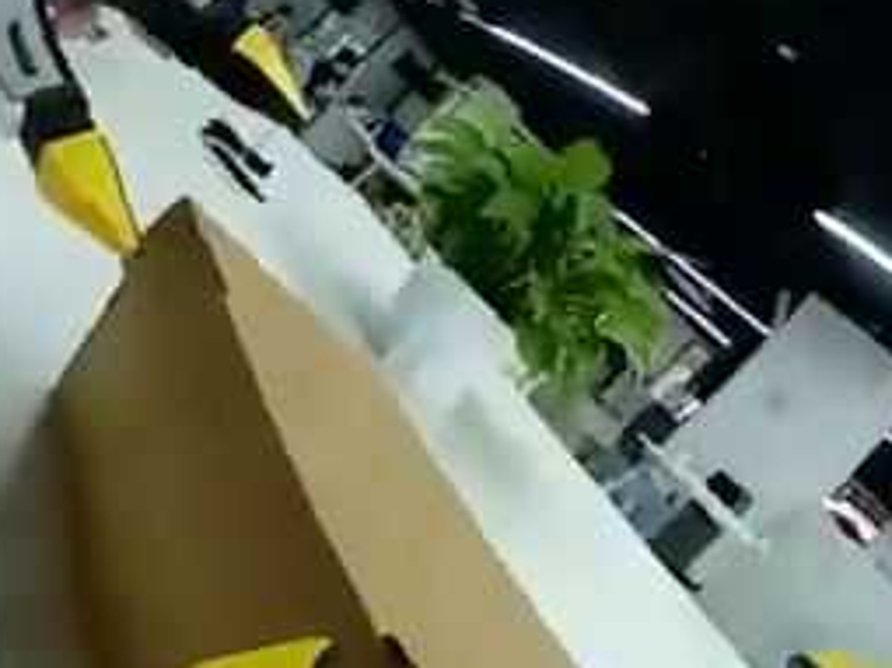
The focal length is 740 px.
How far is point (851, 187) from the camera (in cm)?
382.0
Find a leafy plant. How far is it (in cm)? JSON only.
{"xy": [519, 218], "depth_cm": 74.9}
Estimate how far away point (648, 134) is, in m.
5.223
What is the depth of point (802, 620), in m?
1.063
